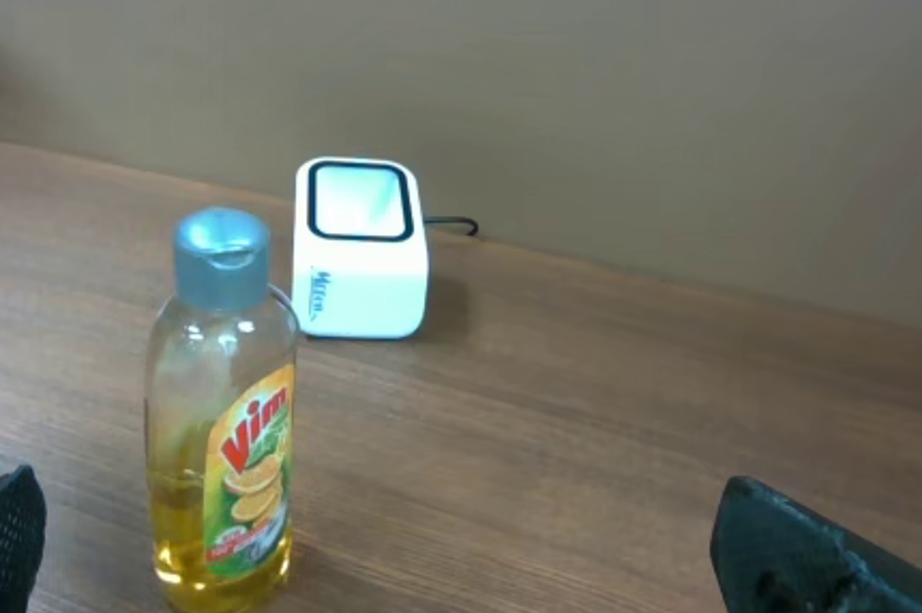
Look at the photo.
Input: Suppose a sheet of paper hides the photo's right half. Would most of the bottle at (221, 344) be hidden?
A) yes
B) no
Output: B)
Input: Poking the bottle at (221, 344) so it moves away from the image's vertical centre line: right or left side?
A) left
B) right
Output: B)
